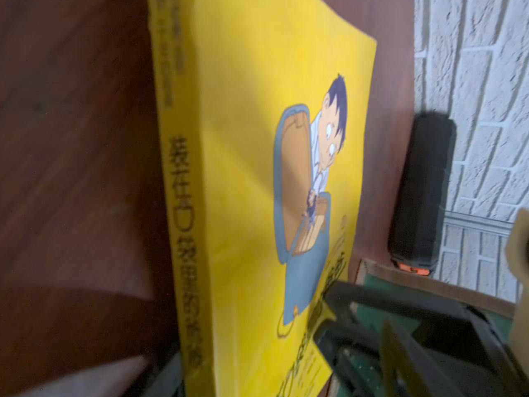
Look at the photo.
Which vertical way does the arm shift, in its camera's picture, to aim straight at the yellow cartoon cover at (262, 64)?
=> up
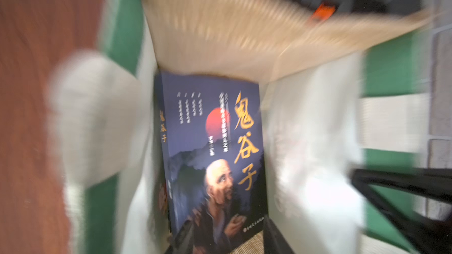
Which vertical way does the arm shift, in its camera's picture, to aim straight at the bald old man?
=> down
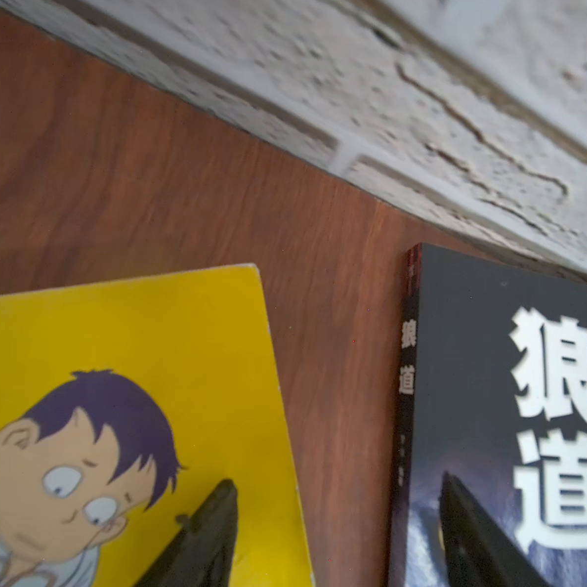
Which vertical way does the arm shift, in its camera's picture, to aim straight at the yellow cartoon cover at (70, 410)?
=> up
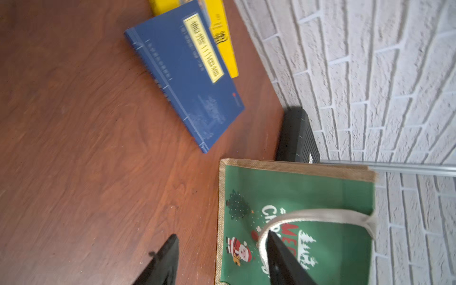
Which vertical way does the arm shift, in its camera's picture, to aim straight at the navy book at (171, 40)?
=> up
